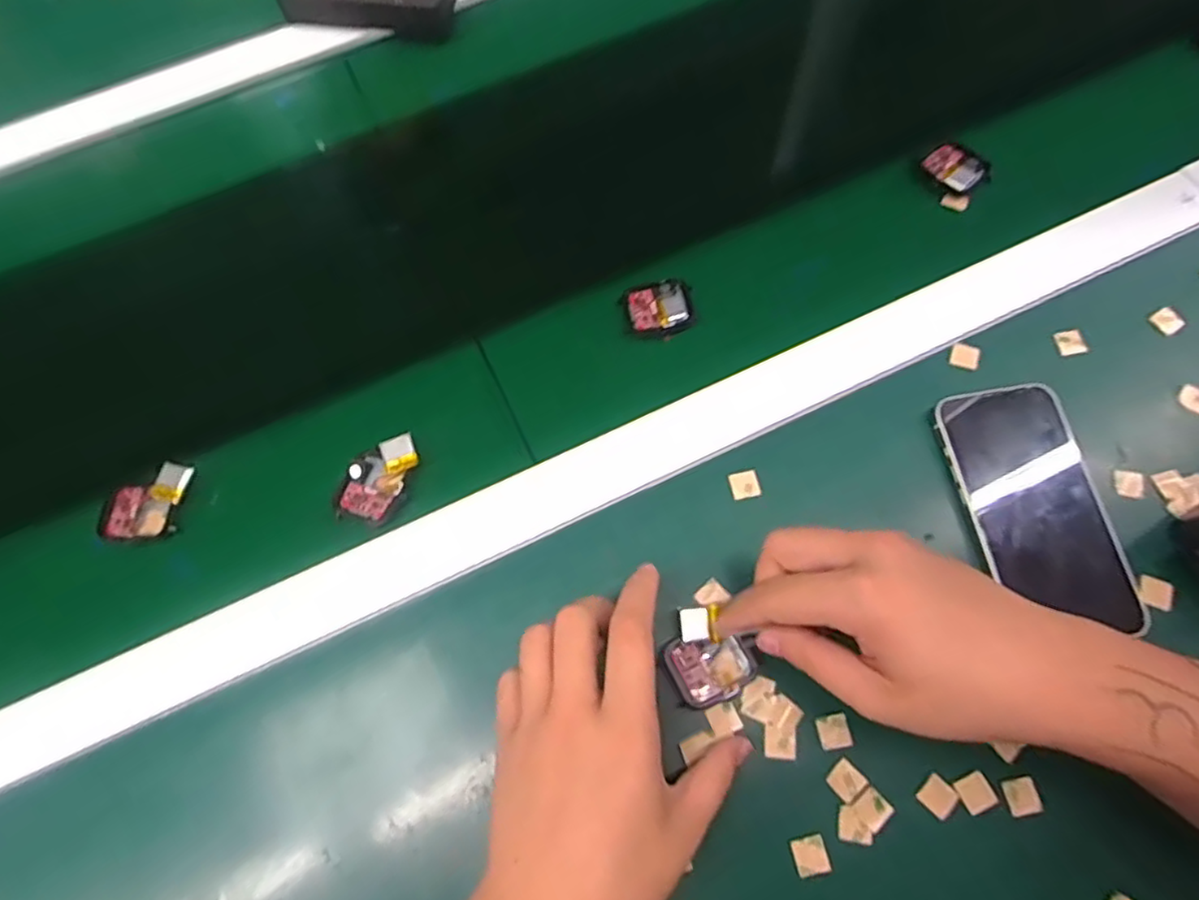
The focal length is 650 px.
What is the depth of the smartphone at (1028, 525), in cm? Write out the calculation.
Edges: (1021, 384), (1121, 632)
True size parallel to the image plane: about 14.9 cm
Size in the image = sqrt((1121 - 1021)^2 + (632 - 384)^2) = 267 px
Depth = focal length * true size / size in the image = 650 * 14.9 / 267 = 36.3 cm
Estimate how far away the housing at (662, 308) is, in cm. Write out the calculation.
Edges: (625, 318), (692, 301)
True size parallel to the image plane: about 4.5 cm
Size in the image = sqrt((692 - 625)^2 + (318 - 301)^2) = 69 px
Depth = focal length * true size / size in the image = 650 * 4.5 / 69 = 42.4 cm
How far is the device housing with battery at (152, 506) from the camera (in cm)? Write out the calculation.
Edges: (100, 536), (194, 467)
True size parallel to the image plane: about 7.0 cm
Size in the image = sqrt((194 - 100)^2 + (536 - 467)^2) = 117 px
Depth = focal length * true size / size in the image = 650 * 7.0 / 117 = 38.9 cm
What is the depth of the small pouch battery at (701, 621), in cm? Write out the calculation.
Edges: (678, 620), (717, 620)
True size parallel to the image plane: about 2.0 cm
Size in the image = 717 - 678 = 39 px
Depth = focal length * true size / size in the image = 650 * 2.0 / 39 = 33.3 cm
